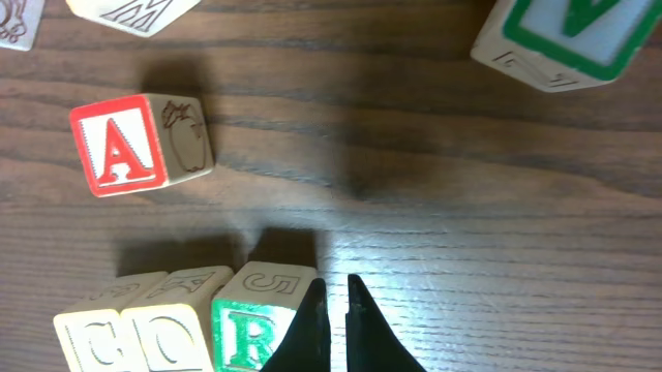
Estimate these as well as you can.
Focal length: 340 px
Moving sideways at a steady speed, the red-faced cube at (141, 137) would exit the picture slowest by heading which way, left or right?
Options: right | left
right
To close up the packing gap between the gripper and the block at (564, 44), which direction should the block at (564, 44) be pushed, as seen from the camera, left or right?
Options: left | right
left
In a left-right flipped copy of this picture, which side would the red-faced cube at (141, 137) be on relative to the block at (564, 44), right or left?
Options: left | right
right
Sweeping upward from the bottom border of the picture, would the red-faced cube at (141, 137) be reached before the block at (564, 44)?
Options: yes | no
yes
